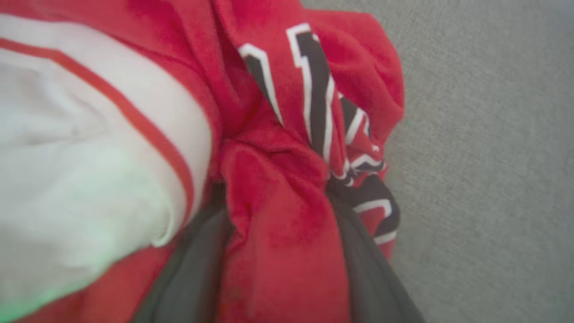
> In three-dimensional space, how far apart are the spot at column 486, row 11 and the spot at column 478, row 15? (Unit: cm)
0.7 centimetres
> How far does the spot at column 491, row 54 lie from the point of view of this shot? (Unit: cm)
10.6 centimetres
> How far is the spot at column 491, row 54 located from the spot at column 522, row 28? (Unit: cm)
1.8 centimetres
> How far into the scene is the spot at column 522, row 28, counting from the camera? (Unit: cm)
10.0 centimetres
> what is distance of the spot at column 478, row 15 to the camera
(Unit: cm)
10.9 centimetres
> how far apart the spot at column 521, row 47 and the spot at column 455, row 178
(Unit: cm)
7.7 centimetres
